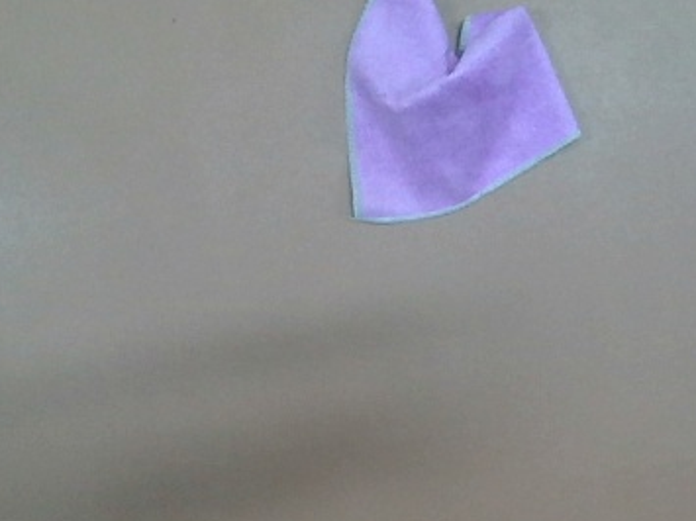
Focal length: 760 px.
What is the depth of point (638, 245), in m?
0.597
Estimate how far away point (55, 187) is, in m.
0.589
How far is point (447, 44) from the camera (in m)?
0.567
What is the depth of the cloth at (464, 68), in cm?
57.2
